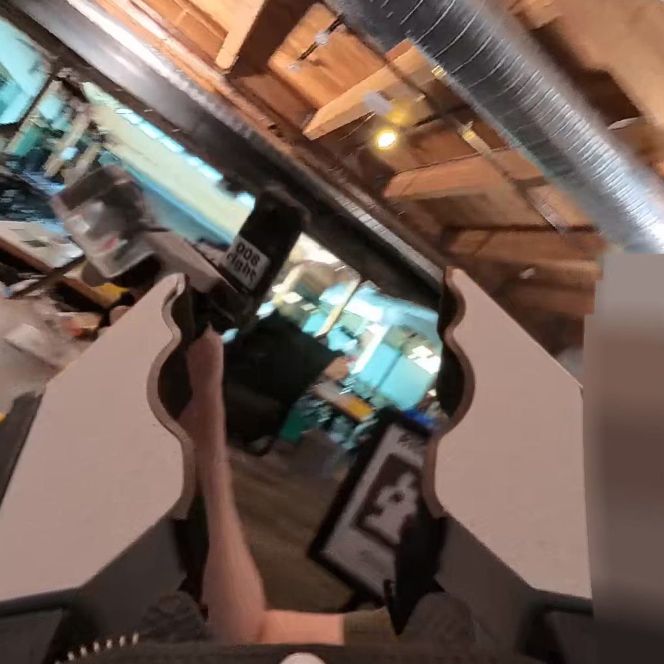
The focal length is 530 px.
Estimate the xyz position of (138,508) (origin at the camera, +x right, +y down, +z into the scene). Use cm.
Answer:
(-2.6, 2.4, 7.2)

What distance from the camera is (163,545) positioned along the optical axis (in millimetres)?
70

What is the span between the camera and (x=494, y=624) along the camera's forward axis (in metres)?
0.07

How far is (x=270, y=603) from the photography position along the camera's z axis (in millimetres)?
2286

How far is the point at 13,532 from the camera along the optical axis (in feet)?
0.22

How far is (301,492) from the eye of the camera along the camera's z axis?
4.14 metres

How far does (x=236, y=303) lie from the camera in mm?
353

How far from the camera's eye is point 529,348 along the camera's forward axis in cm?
10.3

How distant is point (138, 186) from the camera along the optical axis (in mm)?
270

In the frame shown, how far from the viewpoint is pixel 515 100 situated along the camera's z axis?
2628 millimetres

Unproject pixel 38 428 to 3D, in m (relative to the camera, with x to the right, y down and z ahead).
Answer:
(-0.047, 0.015, 0.083)
